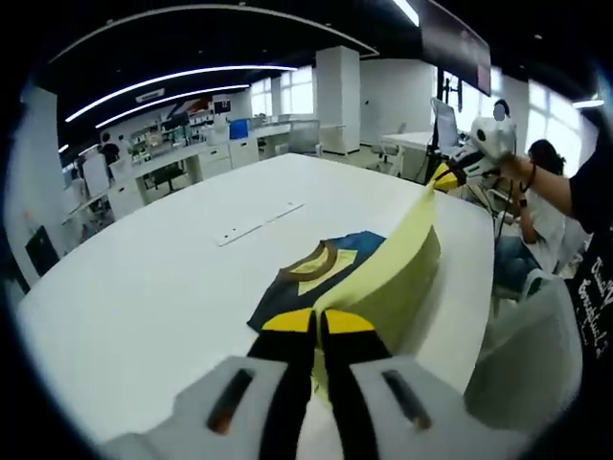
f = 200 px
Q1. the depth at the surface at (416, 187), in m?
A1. 0.754

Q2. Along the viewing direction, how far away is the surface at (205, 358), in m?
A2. 0.228

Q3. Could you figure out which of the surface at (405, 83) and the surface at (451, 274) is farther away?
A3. surface at (405, 83)

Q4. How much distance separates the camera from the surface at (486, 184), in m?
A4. 0.259

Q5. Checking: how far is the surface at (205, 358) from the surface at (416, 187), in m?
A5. 0.868

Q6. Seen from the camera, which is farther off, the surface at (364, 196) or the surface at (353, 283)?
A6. surface at (364, 196)

